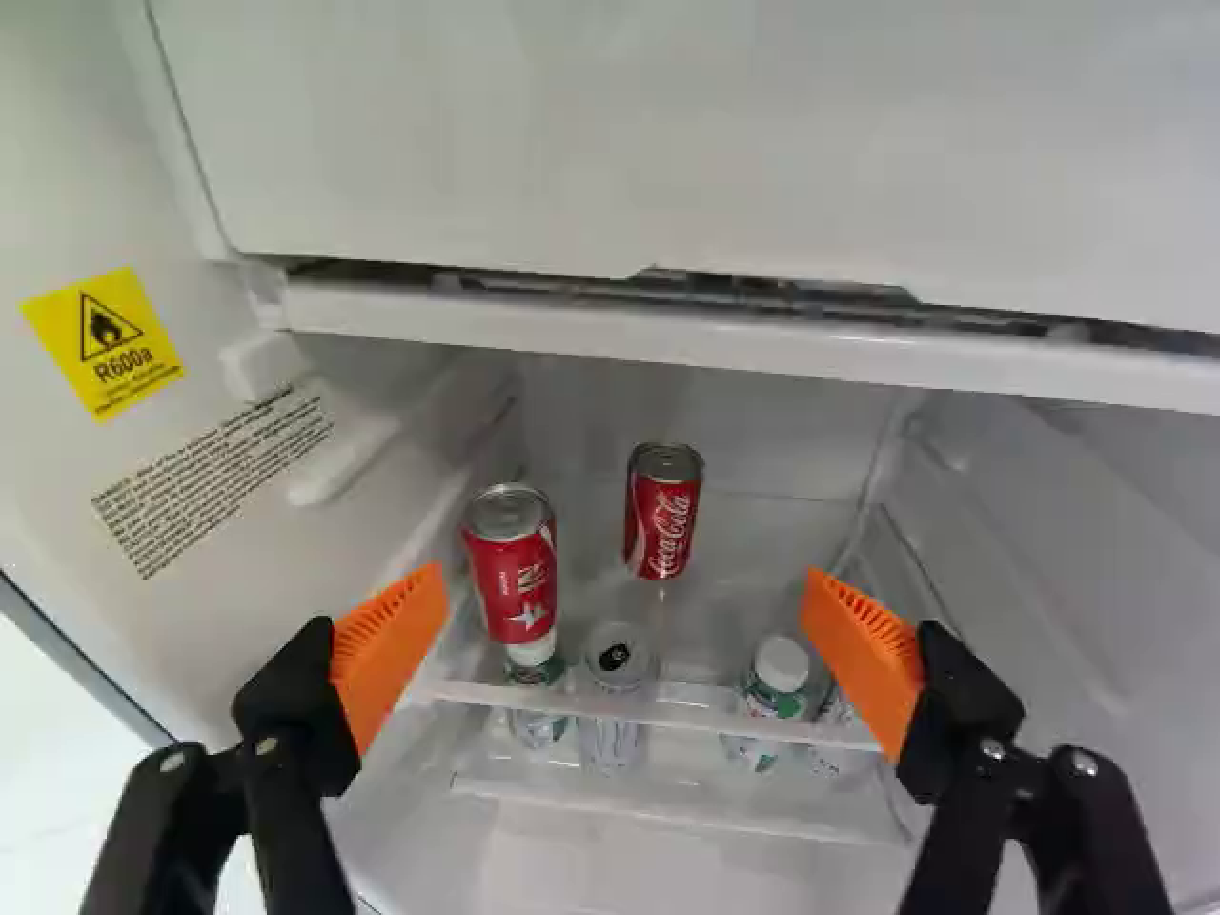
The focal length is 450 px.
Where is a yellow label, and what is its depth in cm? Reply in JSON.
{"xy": [128, 357], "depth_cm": 12.3}
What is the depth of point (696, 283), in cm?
14.9
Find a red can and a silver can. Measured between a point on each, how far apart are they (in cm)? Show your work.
Red can: pixel (662, 471), depth ≈ 33.0 cm
Silver can: pixel (620, 658), depth ≈ 33.9 cm
Difference across the image ≈ 14.3 cm
Depth difference = 33.9 − 33.0 = 0.9 cm
Total distance = √(difference across the image² + depth difference²) = √(14.3² + 0.9²) = 14.3 cm
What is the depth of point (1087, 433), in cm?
25.4
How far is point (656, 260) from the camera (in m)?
0.130
